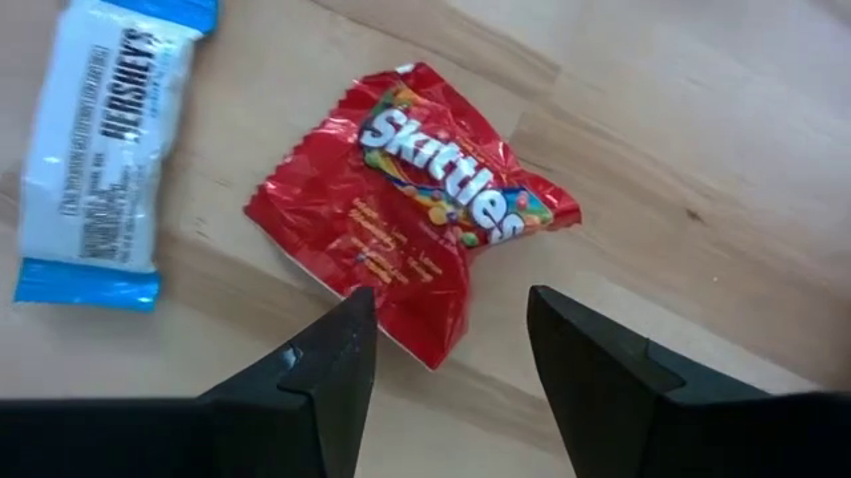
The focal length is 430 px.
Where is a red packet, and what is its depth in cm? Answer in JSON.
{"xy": [426, 231], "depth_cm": 12.0}
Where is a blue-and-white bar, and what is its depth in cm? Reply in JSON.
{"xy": [115, 140], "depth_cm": 11.3}
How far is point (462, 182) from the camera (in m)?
0.12
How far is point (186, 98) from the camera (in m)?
0.13
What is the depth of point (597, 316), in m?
0.09
